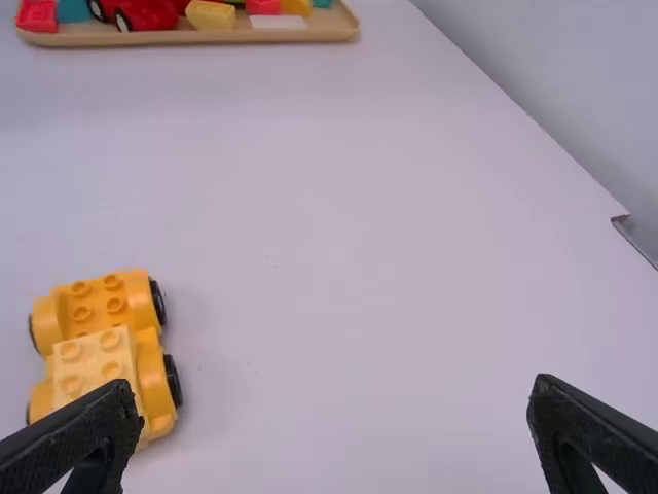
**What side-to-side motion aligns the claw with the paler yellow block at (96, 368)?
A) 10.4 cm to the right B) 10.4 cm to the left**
B

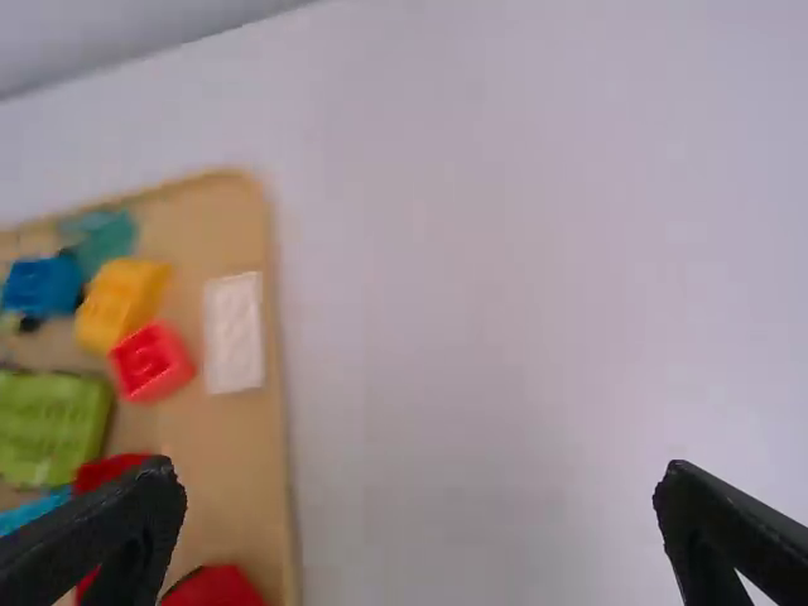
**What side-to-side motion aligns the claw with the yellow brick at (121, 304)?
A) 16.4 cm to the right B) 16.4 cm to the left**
B

